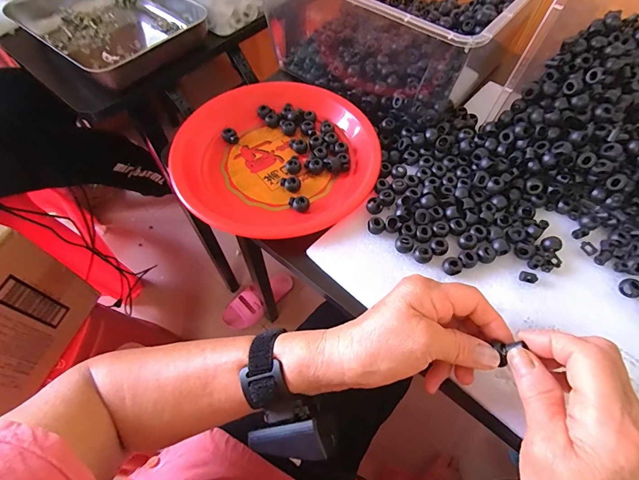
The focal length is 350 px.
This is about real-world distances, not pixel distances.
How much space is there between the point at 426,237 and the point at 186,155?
11.09 inches

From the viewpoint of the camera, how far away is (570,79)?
1.210ft

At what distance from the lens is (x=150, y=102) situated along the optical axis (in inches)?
21.38

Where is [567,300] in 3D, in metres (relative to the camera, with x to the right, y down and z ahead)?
(0.230, 0.056, 0.323)

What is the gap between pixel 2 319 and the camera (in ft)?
1.558

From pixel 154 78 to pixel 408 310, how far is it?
1.630ft

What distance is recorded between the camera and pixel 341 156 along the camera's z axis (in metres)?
0.405

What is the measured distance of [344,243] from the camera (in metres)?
0.350

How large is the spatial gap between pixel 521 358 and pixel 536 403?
29mm

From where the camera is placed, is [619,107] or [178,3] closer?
[619,107]

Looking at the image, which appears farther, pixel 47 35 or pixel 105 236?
pixel 105 236

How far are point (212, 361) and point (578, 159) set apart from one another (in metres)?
0.400

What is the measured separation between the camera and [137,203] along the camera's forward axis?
126.1 cm

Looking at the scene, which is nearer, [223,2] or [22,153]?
[223,2]

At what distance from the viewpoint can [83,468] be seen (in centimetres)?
22.8

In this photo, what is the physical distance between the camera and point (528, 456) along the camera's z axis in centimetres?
20.5

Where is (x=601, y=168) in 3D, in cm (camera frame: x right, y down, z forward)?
(28.0, -7.1, 34.5)

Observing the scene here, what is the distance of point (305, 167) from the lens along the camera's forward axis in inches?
15.84

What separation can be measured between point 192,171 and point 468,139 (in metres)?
0.314

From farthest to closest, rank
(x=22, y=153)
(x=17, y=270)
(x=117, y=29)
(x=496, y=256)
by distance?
(x=22, y=153)
(x=117, y=29)
(x=17, y=270)
(x=496, y=256)

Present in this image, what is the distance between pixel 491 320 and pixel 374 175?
190mm

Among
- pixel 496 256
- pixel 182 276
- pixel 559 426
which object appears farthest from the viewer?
pixel 182 276

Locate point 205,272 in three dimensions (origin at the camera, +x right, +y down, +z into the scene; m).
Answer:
(-0.375, 0.107, 1.144)
